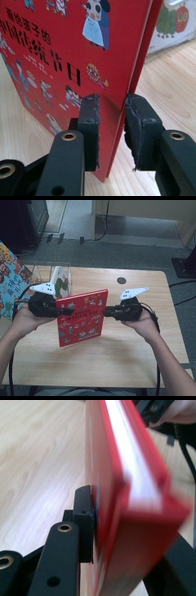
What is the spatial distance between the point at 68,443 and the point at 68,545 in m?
0.393

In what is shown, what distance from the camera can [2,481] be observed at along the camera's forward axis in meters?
0.319

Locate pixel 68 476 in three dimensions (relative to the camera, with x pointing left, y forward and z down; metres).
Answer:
(0.061, 0.367, -0.045)

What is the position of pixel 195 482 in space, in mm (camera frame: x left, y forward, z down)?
(-234, 444, -36)

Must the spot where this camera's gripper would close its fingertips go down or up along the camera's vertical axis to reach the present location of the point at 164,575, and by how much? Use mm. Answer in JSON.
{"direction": "down", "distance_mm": 19}

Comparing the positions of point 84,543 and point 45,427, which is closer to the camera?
point 84,543

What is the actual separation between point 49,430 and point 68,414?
98 millimetres

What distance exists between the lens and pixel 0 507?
29.0 cm

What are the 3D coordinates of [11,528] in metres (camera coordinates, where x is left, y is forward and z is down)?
(0.140, 0.276, 0.050)

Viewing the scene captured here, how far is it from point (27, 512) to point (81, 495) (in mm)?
229

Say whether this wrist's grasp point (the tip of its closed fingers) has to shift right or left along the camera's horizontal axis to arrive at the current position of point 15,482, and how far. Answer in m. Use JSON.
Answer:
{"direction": "left", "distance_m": 0.159}

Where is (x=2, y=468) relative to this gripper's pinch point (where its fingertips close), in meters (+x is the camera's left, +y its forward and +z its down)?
(0.191, 0.221, -0.064)

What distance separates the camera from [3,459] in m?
0.348

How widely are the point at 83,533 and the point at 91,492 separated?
0.106 ft

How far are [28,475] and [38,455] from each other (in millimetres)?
59

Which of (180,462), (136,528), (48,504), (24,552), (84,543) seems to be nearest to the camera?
(136,528)

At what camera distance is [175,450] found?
506 mm

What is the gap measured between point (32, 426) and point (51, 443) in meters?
0.074

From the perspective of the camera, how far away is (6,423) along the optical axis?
0.407 m

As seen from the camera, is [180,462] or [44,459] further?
[180,462]

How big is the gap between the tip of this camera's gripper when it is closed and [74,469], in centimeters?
28.1

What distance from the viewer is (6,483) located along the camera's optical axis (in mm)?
319

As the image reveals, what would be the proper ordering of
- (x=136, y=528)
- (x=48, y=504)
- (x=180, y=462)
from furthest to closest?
1. (x=180, y=462)
2. (x=48, y=504)
3. (x=136, y=528)

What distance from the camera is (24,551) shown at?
26.3cm

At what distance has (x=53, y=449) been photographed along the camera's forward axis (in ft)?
1.308

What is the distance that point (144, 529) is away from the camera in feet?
0.156

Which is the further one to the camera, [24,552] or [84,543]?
[24,552]
